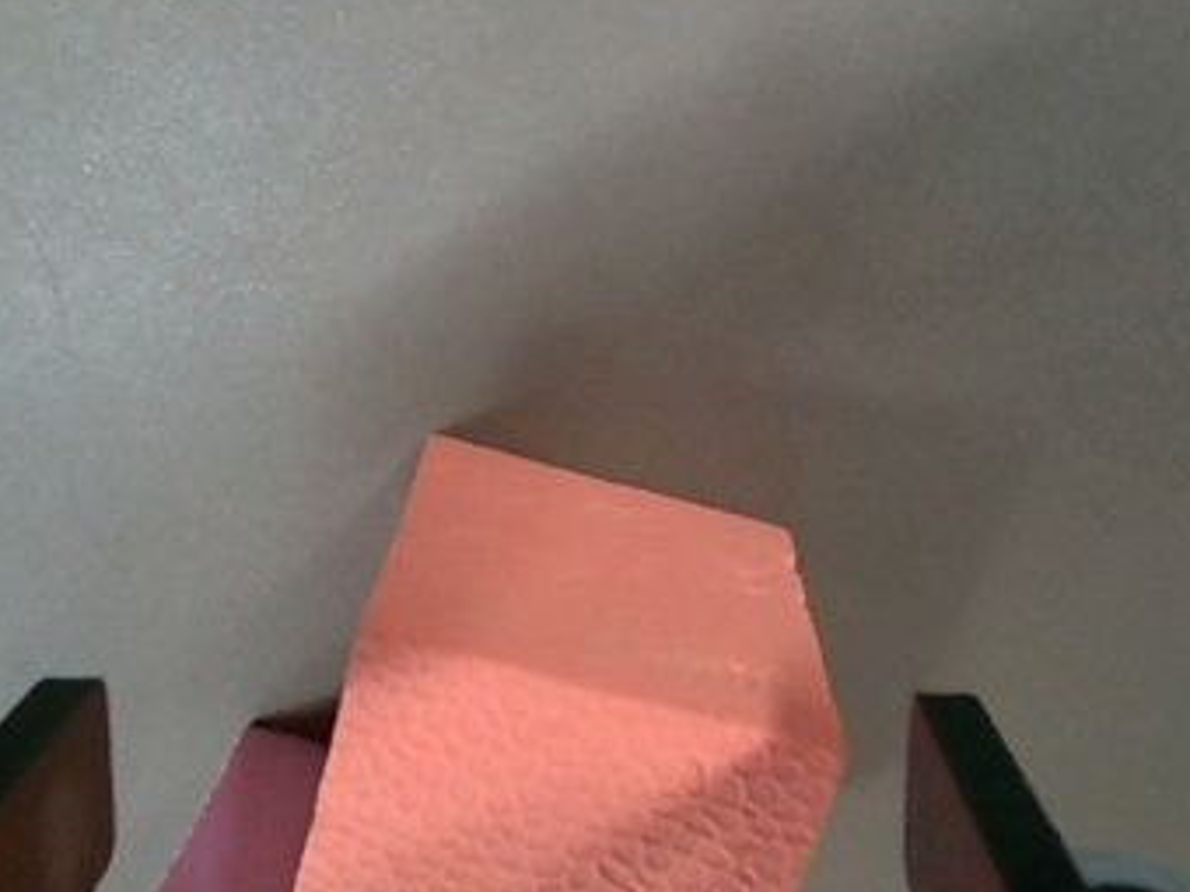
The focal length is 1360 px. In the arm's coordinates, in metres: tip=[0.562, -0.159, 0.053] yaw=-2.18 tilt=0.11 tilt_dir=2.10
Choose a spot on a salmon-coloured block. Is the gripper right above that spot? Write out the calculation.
Salmon-coloured block: pixel (589, 750)
Spot straight below the gripper: (510, 761)
Offset right in the image: about 0.010 m
Offset up in the image: about 0.003 m
Image right, in the arm's axes = (cos(yaw), sin(yaw)) = (cos(-2.18), sin(-2.18)) = (-0.572, -0.820)
Image up, in the arm's axes = (-sin(yaw), cos(yaw)) = (0.820, -0.572)
Move = offset right * image right + offset up * image up = 0.010 * (-0.572, -0.820) + 0.003 * (0.820, -0.572) = (-0.003, -0.010) m
Goal = tip + move = (0.562, -0.159) + (-0.003, -0.010) = (0.559, -0.169) m
Distance to move = sqrt((-0.003)^2 + (-0.010)^2) = 0.010 m
Lined up (within 0.02 m)? 0.010 < 0.02, so yes
